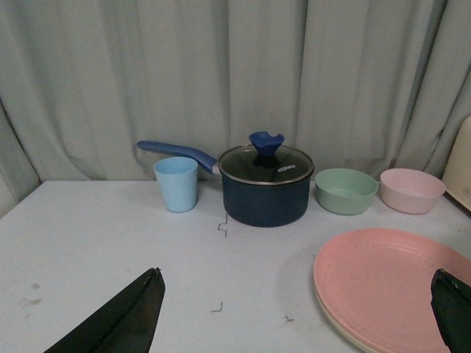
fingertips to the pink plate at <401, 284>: 39.3cm
